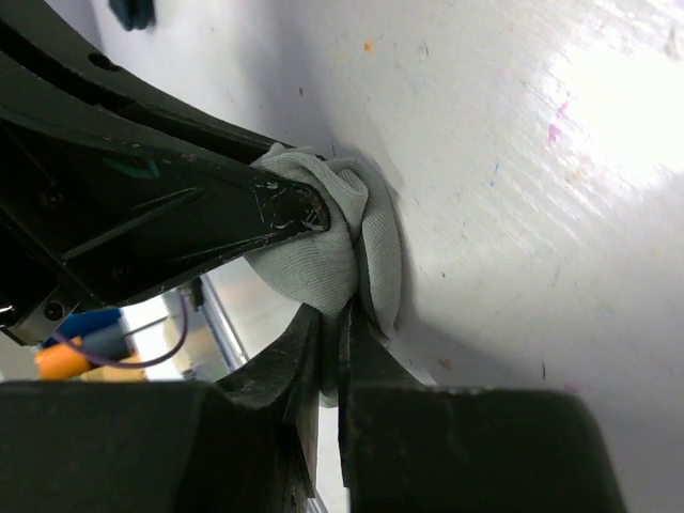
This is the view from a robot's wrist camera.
### What's the range from the camera to pixel column 605, row 477? Answer in a sentence.
From the viewpoint of this photo, pixel column 605, row 477 is 1.2 inches away.

### Nearer to camera: pixel column 543, row 250, or pixel column 250, row 276? Answer in a sentence.
Of the two, pixel column 543, row 250 and pixel column 250, row 276, the one nearest the camera is pixel column 543, row 250.

### How much distance separates the camera from pixel column 529, row 299? Answer in a sentence.
The camera is separated from pixel column 529, row 299 by 3.6 inches.

